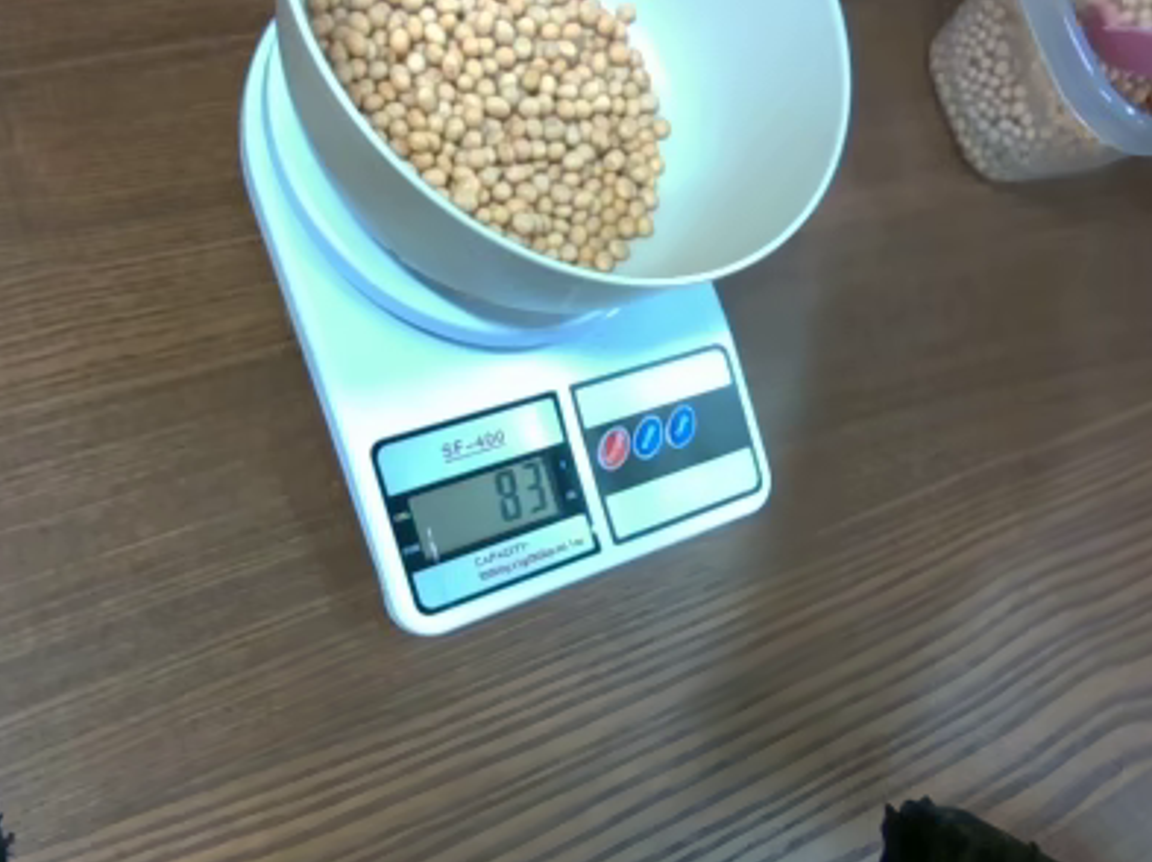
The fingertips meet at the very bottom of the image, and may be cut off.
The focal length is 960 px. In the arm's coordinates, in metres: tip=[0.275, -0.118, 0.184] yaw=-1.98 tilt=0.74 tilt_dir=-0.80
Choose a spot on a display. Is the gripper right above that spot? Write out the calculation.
Display: at (502, 502)
Spot straight below the gripper: (244, 760)
Gap right in the picture ≈ 0.074 m
Gap up in the picture ≈ 0.080 m
Picture right, in the arm's axes = (cos(yaw), sin(yaw)) = (cos(-1.98), sin(-1.98)) = (-0.398, -0.917)
Picture up, in the arm's axes = (-sin(yaw), cos(yaw)) = (0.917, -0.398)
Move = gap right * picture right + gap up * picture up = 0.074 * (-0.398, -0.917) + 0.080 * (0.917, -0.398) = (0.044, -0.100) m
New position = tip + move = (0.275, -0.118) + (0.044, -0.100) = (0.319, -0.218) m
Length of the move = sqrt(0.044^2 + (-0.100)^2) = 0.109 m
Lined up (within 0.02 m)? 0.109 >= 0.02, so no
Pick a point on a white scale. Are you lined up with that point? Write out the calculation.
White scale: at (555, 458)
Spot straight below the gripper: (244, 760)
Gap right in the picture ≈ 0.092 m
Gap up in the picture ≈ 0.095 m
Picture right, in the arm's axes = (cos(yaw), sin(yaw)) = (cos(-1.98), sin(-1.98)) = (-0.398, -0.917)
Picture up, in the arm's axes = (-sin(yaw), cos(yaw)) = (0.917, -0.398)
Move = gap right * picture right + gap up * picture up = 0.092 * (-0.398, -0.917) + 0.095 * (0.917, -0.398) = (0.050, -0.122) m
New position = tip + move = (0.275, -0.118) + (0.050, -0.122) = (0.325, -0.240) m
Length of the move = sqrt(0.050^2 + (-0.122)^2) = 0.132 m
Lined up (within 0.02 m)? 0.132 >= 0.02, so no
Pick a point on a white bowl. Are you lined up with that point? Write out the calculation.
White bowl: at (743, 42)
Spot straight below the gripper: (244, 760)
Gap right in the picture ≈ 0.134 m
Gap up in the picture ≈ 0.223 m
Picture right, in the arm's axes = (cos(yaw), sin(yaw)) = (cos(-1.98), sin(-1.98)) = (-0.398, -0.917)
Picture up, in the arm's axes = (-sin(yaw), cos(yaw)) = (0.917, -0.398)
Move = gap right * picture right + gap up * picture up = 0.134 * (-0.398, -0.917) + 0.223 * (0.917, -0.398) = (0.151, -0.212) m
New position = tip + move = (0.275, -0.118) + (0.151, -0.212) = (0.426, -0.330) m
Length of the move = sqrt(0.151^2 + (-0.212)^2) = 0.260 m
Lined up (within 0.02 m)? 0.260 >= 0.02, so no
